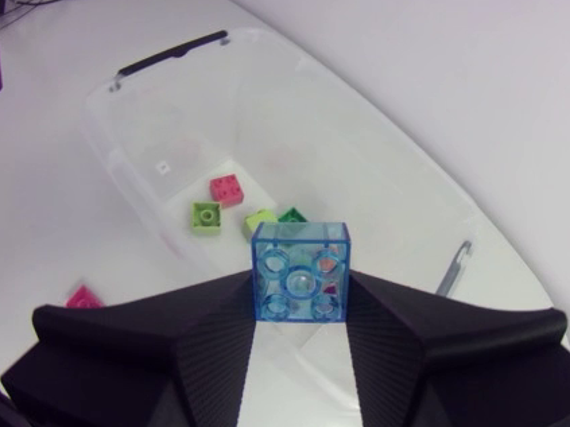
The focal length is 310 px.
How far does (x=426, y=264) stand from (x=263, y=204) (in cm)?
20.5

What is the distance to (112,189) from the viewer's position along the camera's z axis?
337mm

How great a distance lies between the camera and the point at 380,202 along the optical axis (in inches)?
10.97

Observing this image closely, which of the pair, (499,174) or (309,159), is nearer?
(309,159)

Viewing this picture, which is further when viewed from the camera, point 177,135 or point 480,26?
point 480,26

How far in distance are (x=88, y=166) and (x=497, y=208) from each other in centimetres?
65.3

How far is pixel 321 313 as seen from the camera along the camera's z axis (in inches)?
3.78

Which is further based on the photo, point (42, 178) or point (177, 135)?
point (42, 178)

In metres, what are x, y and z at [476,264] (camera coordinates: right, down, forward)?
(0.299, 0.085, 0.411)

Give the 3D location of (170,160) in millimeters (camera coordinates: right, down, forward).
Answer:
(-120, -54, 302)

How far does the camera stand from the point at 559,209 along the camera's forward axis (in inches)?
14.02

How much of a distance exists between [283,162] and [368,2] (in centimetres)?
33.8

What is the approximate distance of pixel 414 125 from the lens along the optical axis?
0.501 m

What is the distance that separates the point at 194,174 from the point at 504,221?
52.2cm

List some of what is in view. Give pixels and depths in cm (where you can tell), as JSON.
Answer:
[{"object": "translucent blue duplo brick", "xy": [299, 272], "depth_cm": 9.5}, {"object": "clear plastic container", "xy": [123, 158]}]

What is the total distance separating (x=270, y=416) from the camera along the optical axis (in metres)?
0.265

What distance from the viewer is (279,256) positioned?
0.311 ft

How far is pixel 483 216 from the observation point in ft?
1.525
